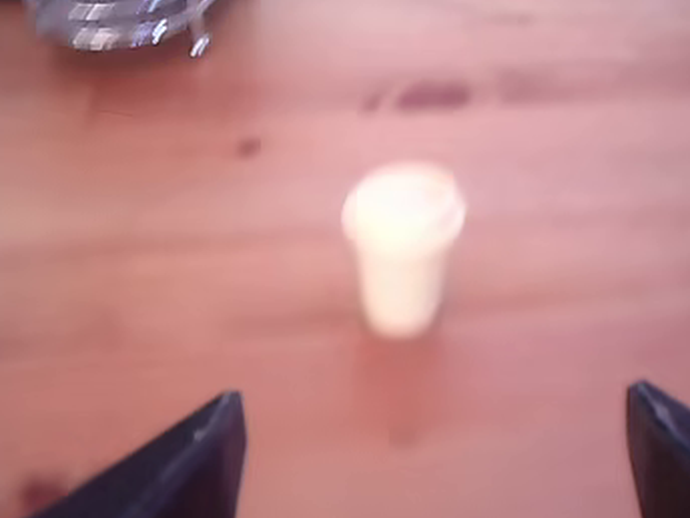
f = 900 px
The spot at pixel <452, 488> has a depth from the camera of 24.0 cm.
The camera sees the spot at pixel <77, 115> at a depth of 40.5 cm.
Of the spot at pixel <325, 109> and the spot at pixel <380, 318>, the one in front from the camera's view is the spot at pixel <380, 318>.
In camera coordinates, the spot at pixel <47, 203> has a depth of 34.9 cm.
The segment joining the spot at pixel <193, 113> and the spot at pixel <452, 488> has a length of 22.8 cm.
